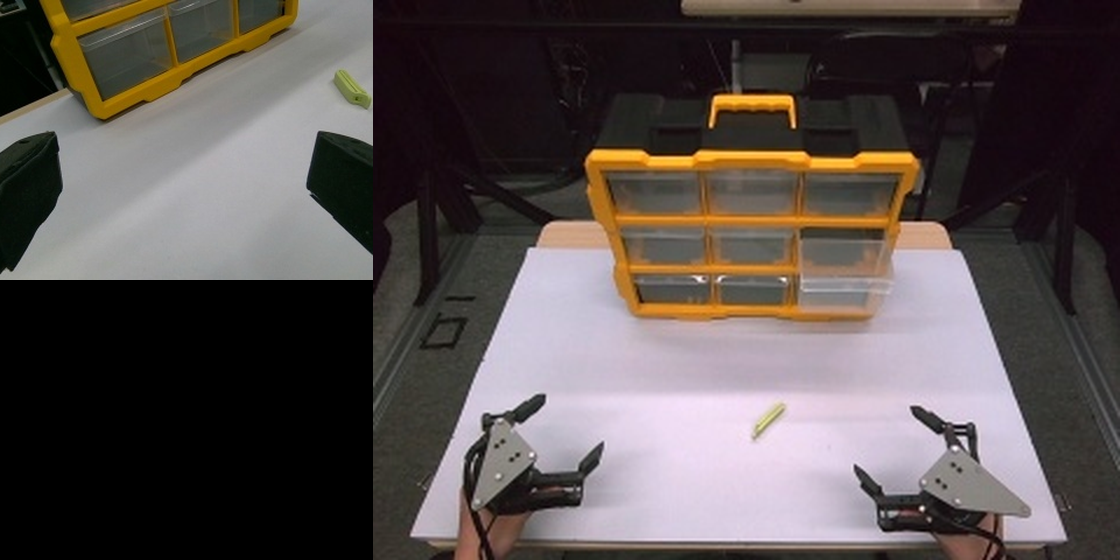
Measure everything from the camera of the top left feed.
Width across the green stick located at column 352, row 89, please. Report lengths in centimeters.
1.8 cm
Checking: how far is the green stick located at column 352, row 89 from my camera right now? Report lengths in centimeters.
25.0 cm
